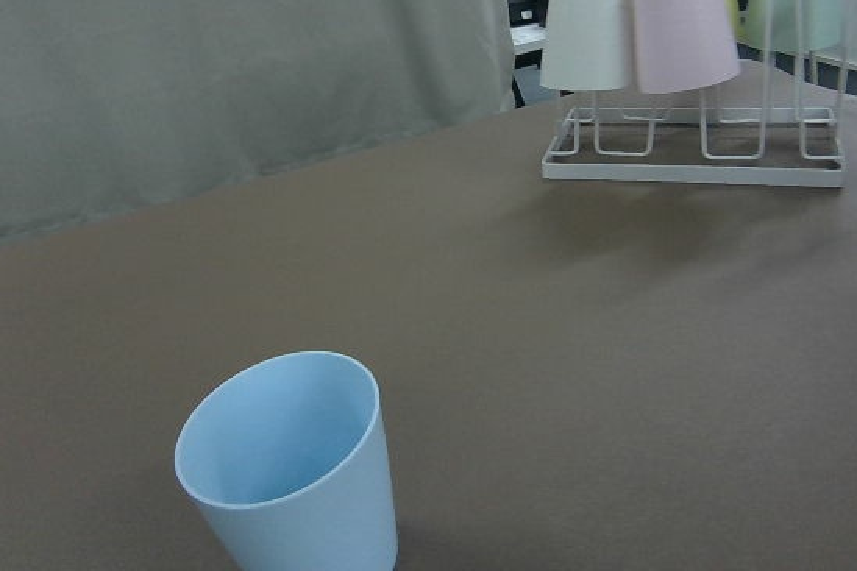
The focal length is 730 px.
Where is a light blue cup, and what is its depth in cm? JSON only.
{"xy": [281, 453], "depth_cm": 31.4}
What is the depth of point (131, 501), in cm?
32.5
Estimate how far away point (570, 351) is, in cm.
38.9
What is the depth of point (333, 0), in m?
0.782
